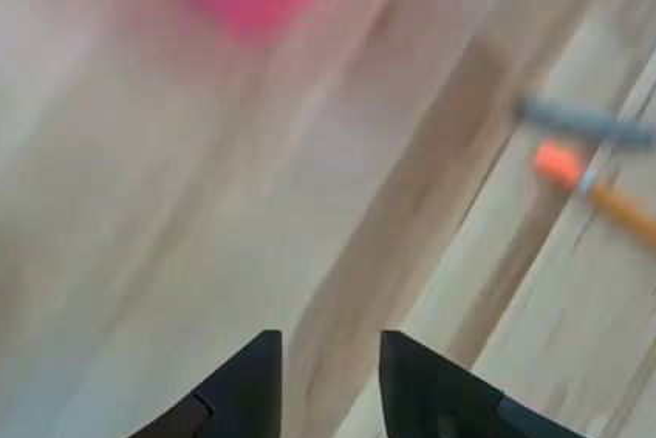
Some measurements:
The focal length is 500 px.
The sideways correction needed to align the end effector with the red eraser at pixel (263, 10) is 0.023 m left.
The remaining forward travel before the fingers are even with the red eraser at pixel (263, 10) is 0.145 m.
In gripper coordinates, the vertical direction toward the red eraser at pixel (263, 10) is up.
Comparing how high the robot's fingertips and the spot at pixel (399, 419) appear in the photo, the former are higher.
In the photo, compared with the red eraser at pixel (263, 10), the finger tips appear lower.
